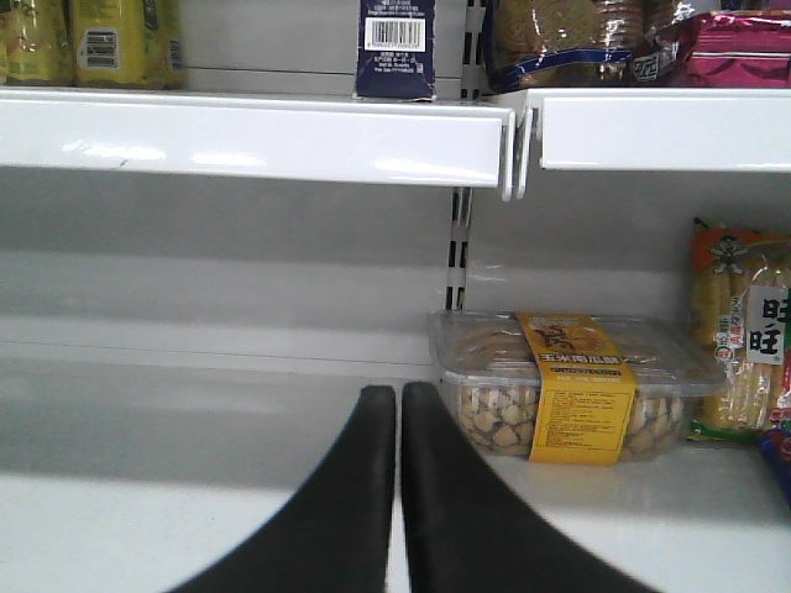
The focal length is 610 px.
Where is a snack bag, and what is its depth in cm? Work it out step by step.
Location: (739, 320)
Edges: (740, 230), (740, 439)
Span in the image = 439 - 230 = 209 px
Actual span ≈ 19.0 cm
Depth = focal length · actual span / span in the image = 610 · 19.0 / 209 = 55.5 cm
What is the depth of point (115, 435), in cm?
55.4
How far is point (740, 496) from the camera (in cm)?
49.4
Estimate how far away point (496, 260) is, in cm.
62.5
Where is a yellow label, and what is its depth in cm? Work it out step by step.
Location: (588, 386)
Edges: (541, 390), (636, 381)
Span in the image = √((636 - 541)² + (390 - 381)²) = 95 px
Actual span ≈ 7.3 cm
Depth = focal length · actual span / span in the image = 610 · 7.3 / 95 = 46.9 cm
